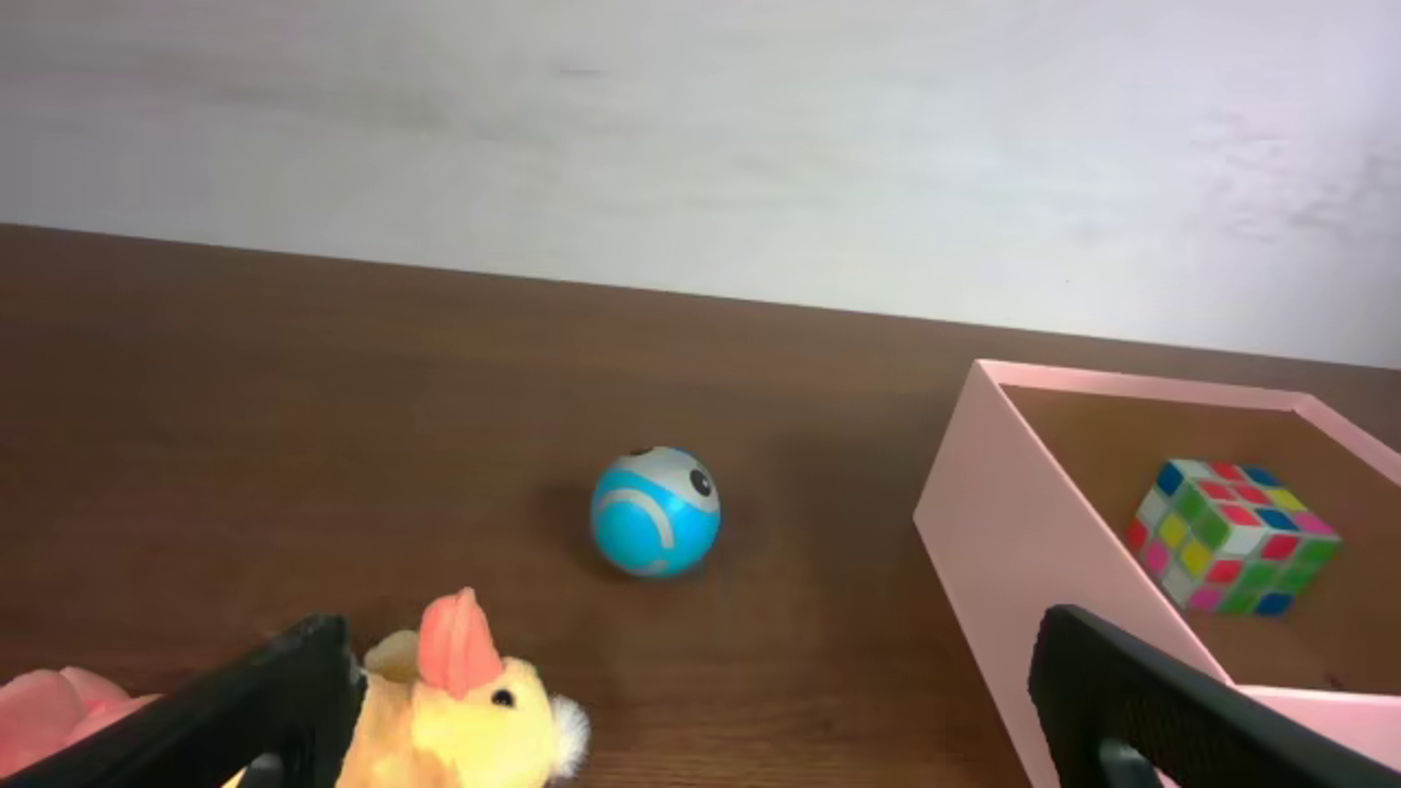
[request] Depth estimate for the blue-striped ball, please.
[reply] It's roughly 29.8 centimetres from the lens.
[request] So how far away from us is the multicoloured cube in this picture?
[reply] The depth is 33.7 centimetres.
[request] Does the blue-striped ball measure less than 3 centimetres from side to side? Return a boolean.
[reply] False
